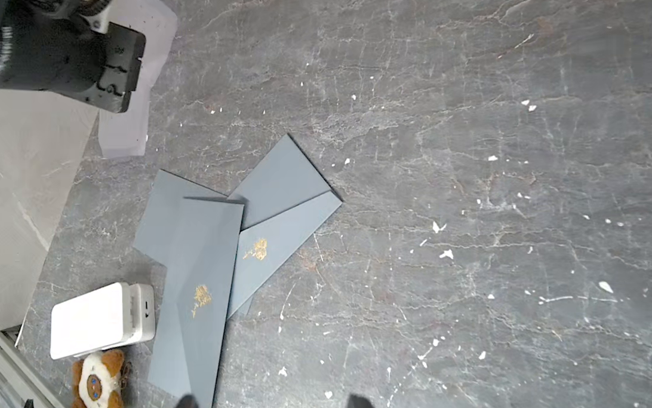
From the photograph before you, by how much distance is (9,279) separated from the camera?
0.64 metres

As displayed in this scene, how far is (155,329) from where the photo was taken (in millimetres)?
499

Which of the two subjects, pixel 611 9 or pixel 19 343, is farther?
pixel 19 343

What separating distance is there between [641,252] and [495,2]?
24.1 centimetres

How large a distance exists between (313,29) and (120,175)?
1.165ft

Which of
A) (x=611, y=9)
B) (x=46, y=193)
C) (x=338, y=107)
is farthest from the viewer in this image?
(x=46, y=193)

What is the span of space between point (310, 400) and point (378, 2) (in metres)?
0.41

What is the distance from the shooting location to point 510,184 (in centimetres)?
37.2

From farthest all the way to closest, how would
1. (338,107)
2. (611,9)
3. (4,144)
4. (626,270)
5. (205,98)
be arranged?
(4,144) → (205,98) → (338,107) → (611,9) → (626,270)

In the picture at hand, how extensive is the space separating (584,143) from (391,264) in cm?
18.6

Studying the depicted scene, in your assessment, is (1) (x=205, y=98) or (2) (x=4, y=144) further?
(2) (x=4, y=144)

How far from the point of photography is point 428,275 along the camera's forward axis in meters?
0.38

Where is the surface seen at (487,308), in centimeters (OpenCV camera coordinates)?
(13.3, 8.1, 36.2)

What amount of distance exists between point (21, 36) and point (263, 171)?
0.28 meters

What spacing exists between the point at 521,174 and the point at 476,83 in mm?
92

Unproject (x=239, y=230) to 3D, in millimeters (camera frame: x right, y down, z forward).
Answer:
(-105, 29, 464)

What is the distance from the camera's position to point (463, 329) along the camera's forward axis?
1.198 ft

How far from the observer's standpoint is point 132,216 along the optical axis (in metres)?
0.56

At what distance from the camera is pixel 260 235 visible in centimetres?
45.7

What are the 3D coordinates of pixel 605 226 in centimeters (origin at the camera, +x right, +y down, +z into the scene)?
(21.4, 1.5, 34.1)

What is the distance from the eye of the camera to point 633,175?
1.118 ft

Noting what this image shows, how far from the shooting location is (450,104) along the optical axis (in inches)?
15.96

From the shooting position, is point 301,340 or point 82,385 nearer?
point 301,340
